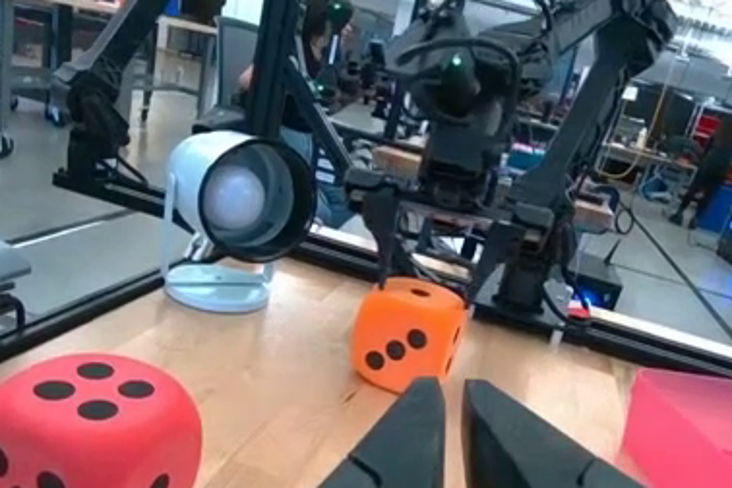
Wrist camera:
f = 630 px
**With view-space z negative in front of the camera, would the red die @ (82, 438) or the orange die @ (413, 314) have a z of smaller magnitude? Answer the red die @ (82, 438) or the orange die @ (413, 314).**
The red die

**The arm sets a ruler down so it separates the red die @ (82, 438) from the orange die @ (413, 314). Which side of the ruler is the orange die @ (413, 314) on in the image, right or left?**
Right

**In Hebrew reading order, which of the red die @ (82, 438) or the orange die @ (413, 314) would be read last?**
The red die

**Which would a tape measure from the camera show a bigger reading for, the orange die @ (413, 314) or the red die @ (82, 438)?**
The orange die

